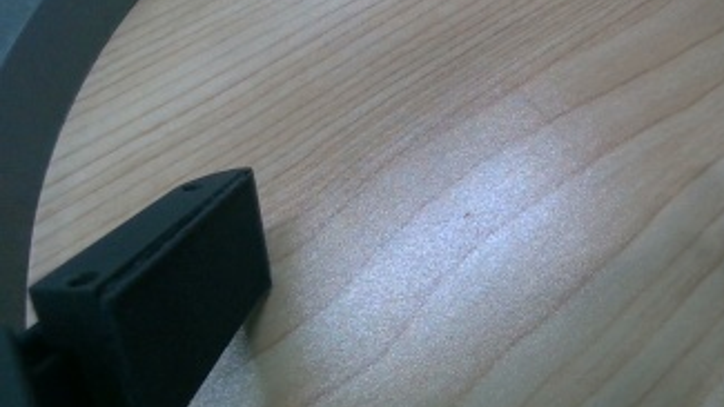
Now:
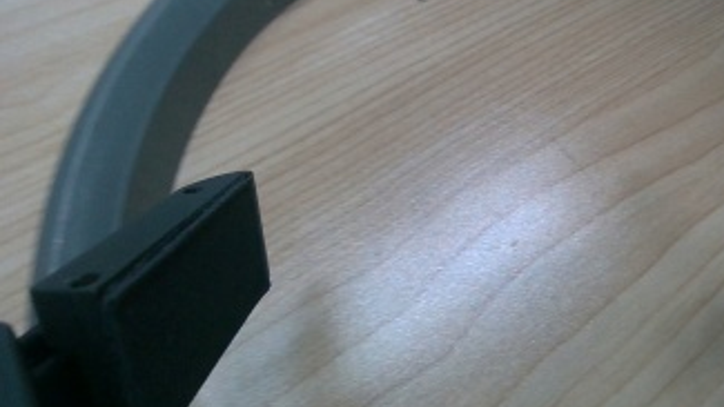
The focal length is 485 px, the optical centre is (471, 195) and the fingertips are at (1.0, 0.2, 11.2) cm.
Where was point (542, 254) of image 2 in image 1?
[501, 227]
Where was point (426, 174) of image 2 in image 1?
[361, 134]
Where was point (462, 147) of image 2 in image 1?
[404, 100]
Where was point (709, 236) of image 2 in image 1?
[706, 197]
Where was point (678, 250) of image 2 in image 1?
[668, 215]
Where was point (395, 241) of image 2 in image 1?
[324, 215]
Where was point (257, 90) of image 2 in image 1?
[156, 41]
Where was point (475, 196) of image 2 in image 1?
[420, 159]
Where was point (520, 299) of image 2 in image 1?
[474, 282]
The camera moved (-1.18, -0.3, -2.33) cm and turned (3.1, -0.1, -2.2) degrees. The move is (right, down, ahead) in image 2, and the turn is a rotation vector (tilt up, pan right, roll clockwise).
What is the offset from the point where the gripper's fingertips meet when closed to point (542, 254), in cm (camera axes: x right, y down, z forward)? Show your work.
Same point in image 1: (501, 227)
Lens distortion: small
With the camera's turn undone = (501, 227) rotated by (-3.1, 0.1, 2.2) degrees = (500, 255)
Parallax in x = 500 - 542 = -42 px
Pixels from centre = 500 - 471 = 29 px
Depth = (focal length * move right - pixels from centre * move ahead) / parallax = (485 * (-1.18) - 29 * (-2.33)) / (-42) = (-572.3 - (-67.57)) / (-42) = -504.73 / (-42) = 12.0 cm
Right of the camera = (x - centre x) * depth / focal length = (542 - 471) * 12.0 / 485 = 1.8 cm
Down from the camera = (y - centre y) * depth / focal length = (254 - 195) * 12.0 / 485 = 1.5 cm
Offset = (right, down, depth) - fingertips = (1.8, 1.5, 12.0) - (1.0, 0.2, 11.2) = (0.8, 1.3, 0.8) cm
Between the fingers? maybe
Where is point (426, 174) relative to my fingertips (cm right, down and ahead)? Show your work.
Same point in image 1: (361, 134)
Lens distortion: small
With the camera's turn undone = (361, 134) rotated by (-3.1, 0.1, 2.2) degrees = (364, 156)
Parallax in x = 364 - 426 = -62 px
Pixels from centre = 364 - 471 = -107 px
Depth = (focal length * move right - pixels from centre * move ahead) / parallax = (485 * (-1.18) - (-107) * (-2.33)) / (-62) = (-572.3 - 249.31) / (-62) = -821.61 / (-62) = 13.3 cm
Right of the camera = (x - centre x) * depth / focal length = (426 - 471) * 13.3 / 485 = -1.2 cm
Down from the camera = (y - centre y) * depth / focal length = (174 - 195) * 13.3 / 485 = -0.6 cm
Offset = (right, down, depth) - fingertips = (-1.2, -0.6, 13.3) - (1.0, 0.2, 11.2) = (-2.2, -0.8, 2.1) cm
Between the fingers? no
